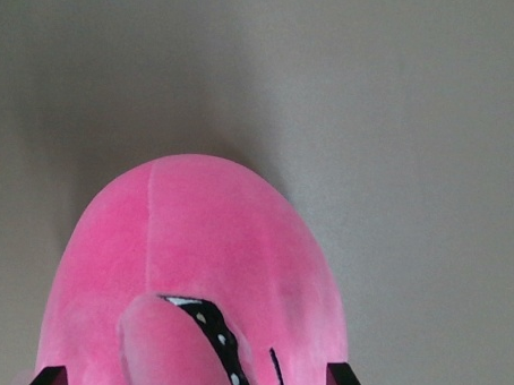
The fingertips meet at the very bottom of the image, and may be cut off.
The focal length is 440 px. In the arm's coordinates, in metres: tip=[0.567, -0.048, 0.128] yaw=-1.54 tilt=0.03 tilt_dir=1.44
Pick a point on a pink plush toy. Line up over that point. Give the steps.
Pink plush toy: pixel (195, 318)
Where the gripper would land: (198, 371)
Gap right in the picture ~ 0.000 m
Gap up in the picture ~ 0.022 m
Picture right, in the arm's axes = (cos(yaw), sin(yaw)) = (cos(-1.54), sin(-1.54)) = (0.031, -1.000)
Picture up, in the arm's axes = (-sin(yaw), cos(yaw)) = (1.000, 0.031)
Move = gap right * picture right + gap up * picture up = 0.000 * (0.031, -1.000) + 0.022 * (1.000, 0.031) = (0.022, 0.001) m
New position = tip + move = (0.567, -0.048) + (0.022, 0.001) = (0.589, -0.047) m
Length of the move = sqrt(0.022**2 + 0.001**2) = 0.022 m
Lined up to begin with (within 0.02 m)? 0.022 >= 0.02, so no
